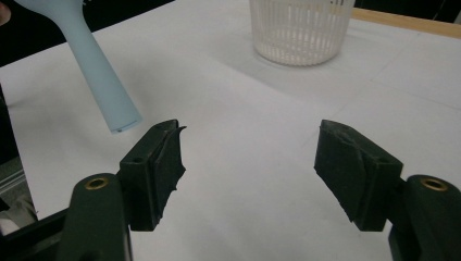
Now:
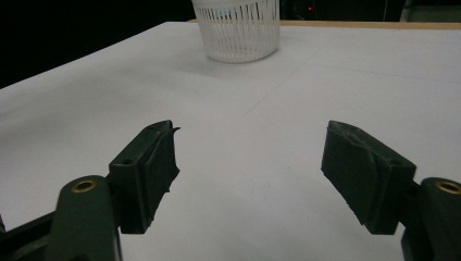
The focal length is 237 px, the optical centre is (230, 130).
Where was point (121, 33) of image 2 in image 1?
out of view
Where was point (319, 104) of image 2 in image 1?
[391, 148]
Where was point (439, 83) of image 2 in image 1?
out of view
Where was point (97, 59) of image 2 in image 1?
[128, 30]
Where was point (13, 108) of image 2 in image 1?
[43, 83]
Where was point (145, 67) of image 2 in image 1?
[181, 52]
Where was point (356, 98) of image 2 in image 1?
[438, 147]
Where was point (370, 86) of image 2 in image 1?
[457, 132]
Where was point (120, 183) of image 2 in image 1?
on the gripper
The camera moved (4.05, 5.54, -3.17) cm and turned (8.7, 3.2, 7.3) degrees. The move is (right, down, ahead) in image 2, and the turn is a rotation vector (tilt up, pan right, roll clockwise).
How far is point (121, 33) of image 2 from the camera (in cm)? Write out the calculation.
In image 1: out of view, so can't triangulate
Estimated depth ≈ 71.3 cm
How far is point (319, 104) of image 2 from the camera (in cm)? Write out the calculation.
In image 1: (391, 148)
Lens distortion: small
Corrected for the turn = (391, 148) rotated by (-8.7, -3.2, -7.3) degrees = (378, 164)
Parallax in y = 164 - 104 = 60 px
Pixels from centre = 164 - 130 = 34 px
Depth = (focal length · move down - pixels from centre · move ahead) / parallax = (237 · 5.54 - 34 · (-3.17)) / 60 = (1312.98 - (-107.78)) / 60 = 1420.76 / 60 = 23.7 cm
